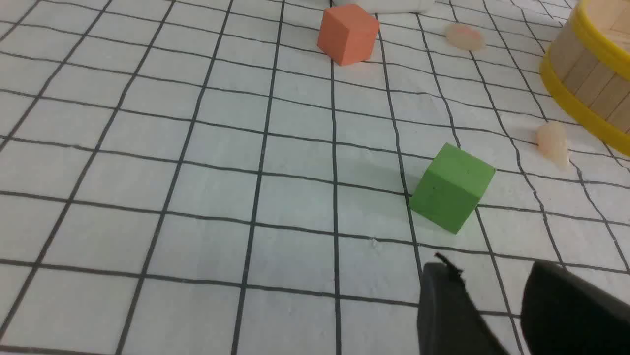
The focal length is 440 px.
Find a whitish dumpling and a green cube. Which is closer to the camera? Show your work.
Whitish dumpling: pixel (552, 142), depth ≈ 36.5 cm
Green cube: pixel (452, 187), depth ≈ 25.5 cm
Depths: 25.5 < 36.5
Answer: green cube
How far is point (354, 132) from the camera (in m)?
0.323
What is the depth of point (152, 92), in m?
0.309
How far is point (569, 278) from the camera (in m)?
0.105
